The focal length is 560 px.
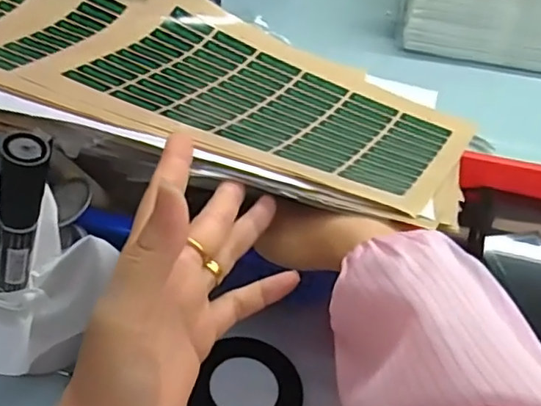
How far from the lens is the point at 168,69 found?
0.44m

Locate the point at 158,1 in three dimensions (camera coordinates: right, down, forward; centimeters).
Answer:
(-9.7, -17.1, 49.7)

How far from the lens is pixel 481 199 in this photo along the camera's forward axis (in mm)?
454

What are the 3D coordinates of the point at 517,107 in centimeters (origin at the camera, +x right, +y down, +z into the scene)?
(36.5, -13.8, 86.9)

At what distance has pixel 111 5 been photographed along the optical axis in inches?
19.54

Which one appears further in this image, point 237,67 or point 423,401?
point 237,67

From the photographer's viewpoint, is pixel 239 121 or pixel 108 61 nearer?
pixel 239 121

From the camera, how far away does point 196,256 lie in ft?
0.89

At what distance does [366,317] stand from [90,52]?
309 mm

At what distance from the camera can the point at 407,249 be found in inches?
10.06

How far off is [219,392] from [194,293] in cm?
12.9

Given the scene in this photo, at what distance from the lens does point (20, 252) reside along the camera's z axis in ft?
0.94

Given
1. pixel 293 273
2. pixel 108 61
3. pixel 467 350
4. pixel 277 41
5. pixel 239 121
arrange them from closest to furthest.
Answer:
pixel 467 350
pixel 293 273
pixel 239 121
pixel 108 61
pixel 277 41

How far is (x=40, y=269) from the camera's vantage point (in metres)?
0.32

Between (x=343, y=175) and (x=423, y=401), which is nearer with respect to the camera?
(x=423, y=401)

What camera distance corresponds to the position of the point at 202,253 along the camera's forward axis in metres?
0.28

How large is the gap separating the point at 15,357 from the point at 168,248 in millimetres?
162

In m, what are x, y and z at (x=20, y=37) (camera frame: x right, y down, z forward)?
(-0.197, -0.129, 0.443)

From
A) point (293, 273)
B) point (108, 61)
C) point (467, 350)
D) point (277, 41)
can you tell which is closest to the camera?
point (467, 350)

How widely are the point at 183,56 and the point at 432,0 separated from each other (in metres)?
0.37

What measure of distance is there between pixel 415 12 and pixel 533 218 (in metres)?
0.35

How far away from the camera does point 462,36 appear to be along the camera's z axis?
2.379 feet

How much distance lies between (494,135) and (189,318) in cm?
74.9
